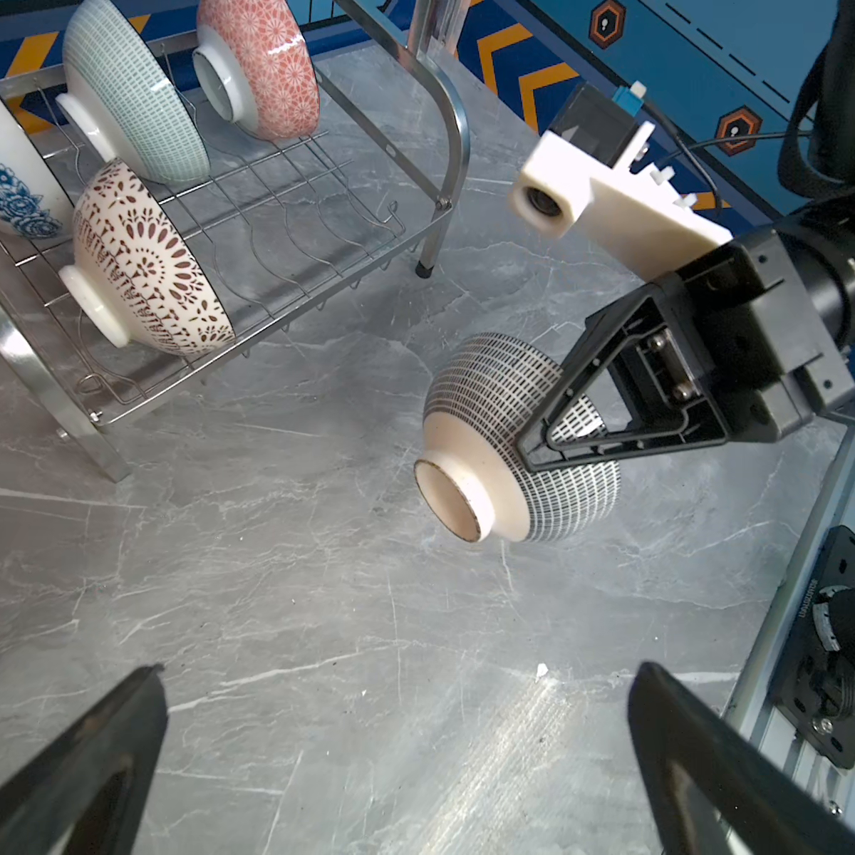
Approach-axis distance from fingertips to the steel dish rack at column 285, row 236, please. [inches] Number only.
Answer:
15.9
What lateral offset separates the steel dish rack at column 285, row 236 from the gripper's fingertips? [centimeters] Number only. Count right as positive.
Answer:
-10.7
